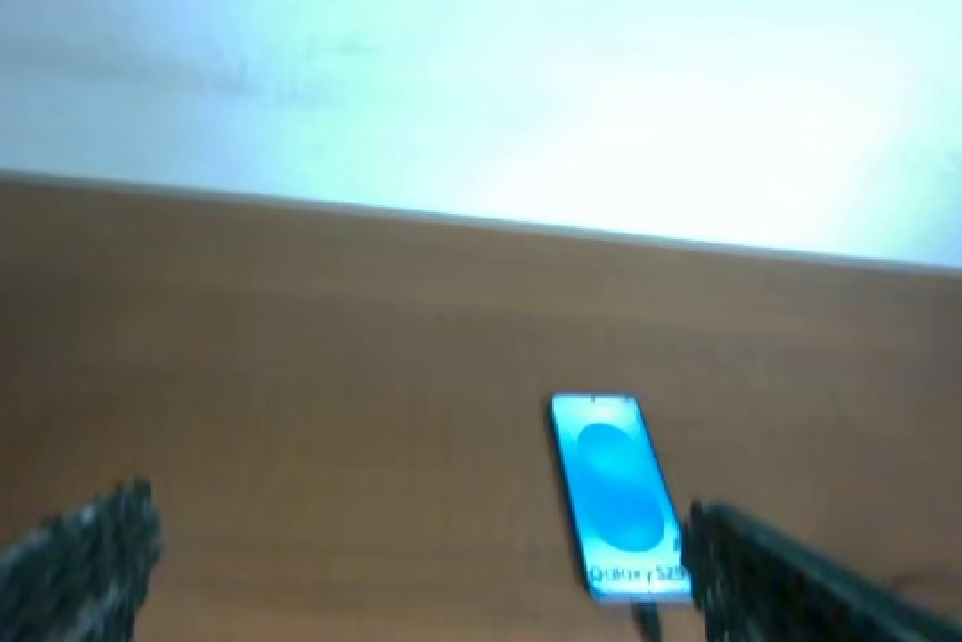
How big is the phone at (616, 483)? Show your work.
Real span ≈ 15.7 cm
Endpoints: (597, 394), (642, 602)
Span in the image = √((642 - 597)² + (602 - 394)²) = 213 px
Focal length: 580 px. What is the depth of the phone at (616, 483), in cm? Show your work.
Distance from the camera = focal length × real span / span in the image = 580 × 15.7 / 213 = 42.8 cm
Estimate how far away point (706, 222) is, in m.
0.66
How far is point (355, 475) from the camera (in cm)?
41.0
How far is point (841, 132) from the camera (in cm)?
57.6
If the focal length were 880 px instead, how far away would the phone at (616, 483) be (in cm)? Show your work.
Distance from the camera = focal length × real span / span in the image = 880 × 15.7 / 213 = 64.9 cm
